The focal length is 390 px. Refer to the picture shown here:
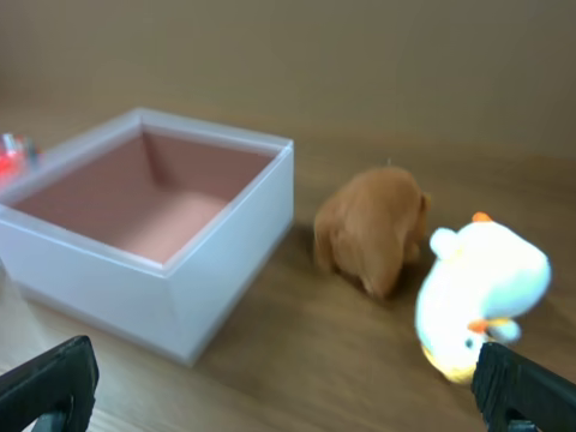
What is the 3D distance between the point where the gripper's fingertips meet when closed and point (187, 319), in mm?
192

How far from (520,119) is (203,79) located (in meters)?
0.509

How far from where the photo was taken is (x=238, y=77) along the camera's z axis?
659 mm

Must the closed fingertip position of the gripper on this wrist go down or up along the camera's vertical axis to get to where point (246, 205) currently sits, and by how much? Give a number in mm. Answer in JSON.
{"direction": "up", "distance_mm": 43}

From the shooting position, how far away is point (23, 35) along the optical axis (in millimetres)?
769

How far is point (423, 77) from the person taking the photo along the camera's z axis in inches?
21.95

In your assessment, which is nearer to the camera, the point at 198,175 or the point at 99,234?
the point at 99,234

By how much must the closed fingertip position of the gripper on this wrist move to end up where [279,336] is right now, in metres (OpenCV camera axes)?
(-0.008, 0.060, 0.210)

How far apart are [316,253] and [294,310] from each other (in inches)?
2.45

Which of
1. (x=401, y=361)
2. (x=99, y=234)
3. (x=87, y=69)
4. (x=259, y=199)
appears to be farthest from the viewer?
(x=87, y=69)

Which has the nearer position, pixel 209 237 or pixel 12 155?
pixel 209 237

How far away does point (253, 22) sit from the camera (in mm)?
598

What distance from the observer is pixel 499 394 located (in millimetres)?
85

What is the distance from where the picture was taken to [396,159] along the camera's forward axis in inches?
21.34

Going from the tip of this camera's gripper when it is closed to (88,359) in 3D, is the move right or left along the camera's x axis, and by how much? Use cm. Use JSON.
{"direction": "left", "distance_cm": 4.7}

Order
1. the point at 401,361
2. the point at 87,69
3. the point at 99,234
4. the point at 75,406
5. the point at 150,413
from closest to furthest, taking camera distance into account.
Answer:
the point at 75,406 → the point at 150,413 → the point at 401,361 → the point at 99,234 → the point at 87,69

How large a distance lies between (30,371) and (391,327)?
0.279m

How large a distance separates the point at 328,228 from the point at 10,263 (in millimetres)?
259

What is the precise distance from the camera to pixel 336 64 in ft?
1.933

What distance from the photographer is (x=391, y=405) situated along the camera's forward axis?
258mm

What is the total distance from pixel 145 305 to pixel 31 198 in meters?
0.166

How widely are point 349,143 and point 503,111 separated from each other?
0.721 feet

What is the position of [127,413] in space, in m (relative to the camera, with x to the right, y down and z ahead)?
(-0.105, 0.130, 0.257)

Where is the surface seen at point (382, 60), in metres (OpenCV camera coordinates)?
(0.138, -0.227, 0.564)

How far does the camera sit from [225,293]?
1.027 ft

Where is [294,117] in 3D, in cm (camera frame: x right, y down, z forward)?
(1.2, -16.9, 66.3)
